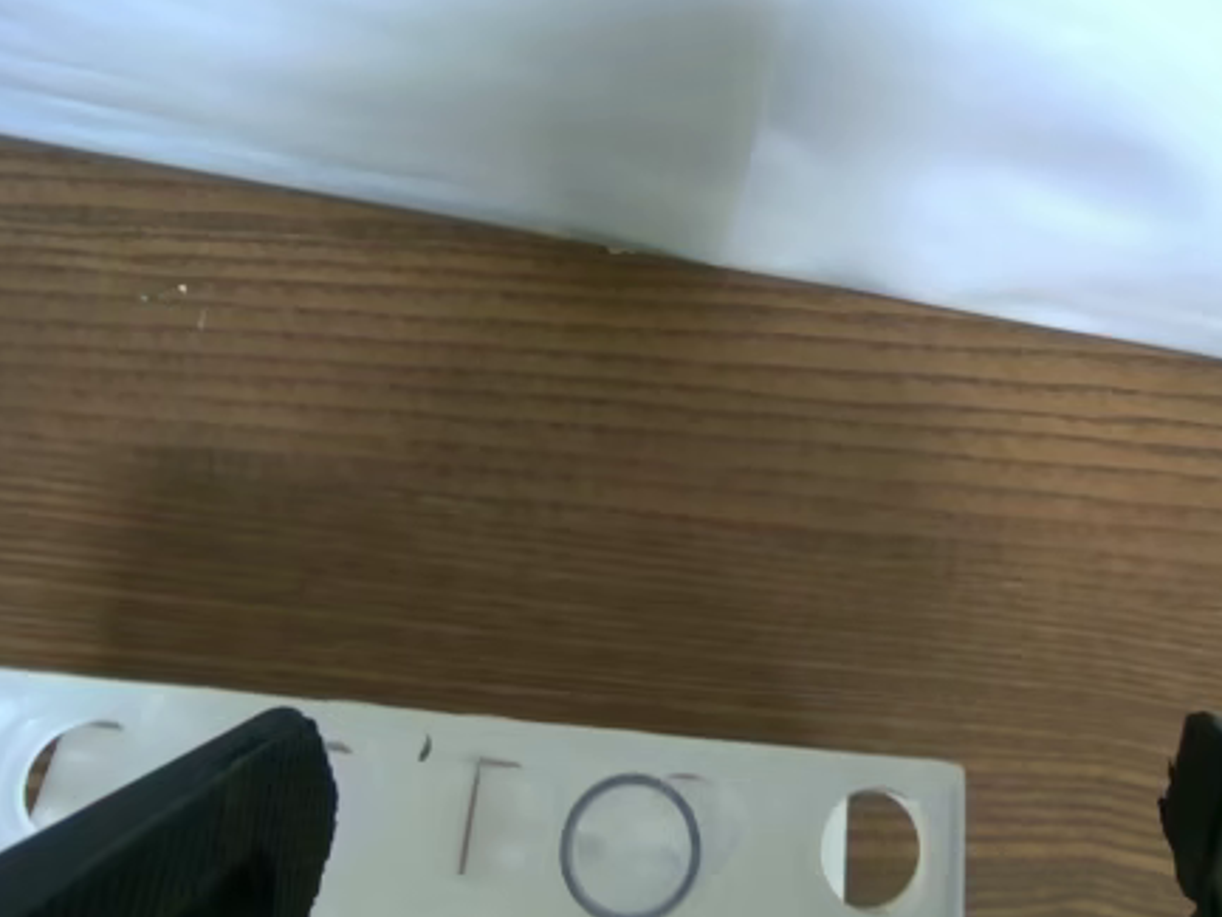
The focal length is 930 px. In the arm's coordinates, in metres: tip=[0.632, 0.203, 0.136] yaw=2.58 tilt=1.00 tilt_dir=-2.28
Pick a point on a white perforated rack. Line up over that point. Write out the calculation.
White perforated rack: pixel (565, 856)
Spot straight below the gripper: (702, 791)
Offset right in the image ≈ -0.021 m
Offset up in the image ≈ -0.011 m
Image right, in the arm's axes = (cos(yaw), sin(yaw)) = (cos(2.58), sin(2.58)) = (-0.846, 0.533)
Image up, in the arm's axes = (-sin(yaw), cos(yaw)) = (-0.533, -0.846)
Move = offset right · image right + offset up · image up = -0.021 · (-0.846, 0.533) + (-0.011) · (-0.533, -0.846) = (0.024, -0.002) m
Target = tip + move = (0.632, 0.203) + (0.024, -0.002) = (0.656, 0.201) m
Length of the move = √(0.024² + (-0.002)²) = 0.024 m
Lined up to begin with (within 0.02 m)? 0.024 ≥ 0.02, so no
